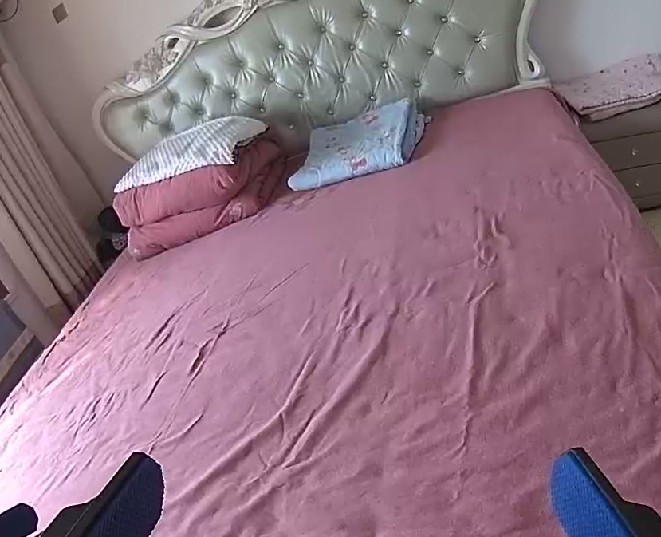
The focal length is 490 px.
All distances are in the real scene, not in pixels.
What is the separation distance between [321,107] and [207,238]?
2.395 ft

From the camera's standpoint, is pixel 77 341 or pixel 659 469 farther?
pixel 77 341

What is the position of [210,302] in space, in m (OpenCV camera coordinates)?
(-0.330, 0.090, 1.315)

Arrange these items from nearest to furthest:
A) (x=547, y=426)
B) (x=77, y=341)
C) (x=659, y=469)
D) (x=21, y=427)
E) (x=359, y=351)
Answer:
1. (x=659, y=469)
2. (x=547, y=426)
3. (x=359, y=351)
4. (x=21, y=427)
5. (x=77, y=341)

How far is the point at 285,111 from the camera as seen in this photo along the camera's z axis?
2.047 m

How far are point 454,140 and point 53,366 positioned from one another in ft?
5.202

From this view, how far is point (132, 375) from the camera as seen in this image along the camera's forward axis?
1.172 meters

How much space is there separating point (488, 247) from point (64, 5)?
7.995ft

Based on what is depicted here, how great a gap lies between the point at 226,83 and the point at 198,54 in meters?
0.202

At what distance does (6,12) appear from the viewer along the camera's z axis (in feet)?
6.731

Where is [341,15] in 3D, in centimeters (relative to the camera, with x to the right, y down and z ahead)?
(3.3, -102.4, 179.3)

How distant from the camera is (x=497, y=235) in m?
1.002

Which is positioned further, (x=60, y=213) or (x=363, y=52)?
(x=60, y=213)

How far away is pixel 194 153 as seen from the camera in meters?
1.724

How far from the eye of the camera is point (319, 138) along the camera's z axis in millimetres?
1986

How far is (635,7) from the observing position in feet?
5.065

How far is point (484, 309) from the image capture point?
0.820 meters

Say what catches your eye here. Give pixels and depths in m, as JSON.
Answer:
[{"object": "bed", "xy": [399, 379], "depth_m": 0.767}, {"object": "nightstand", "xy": [639, 148], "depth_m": 1.539}]
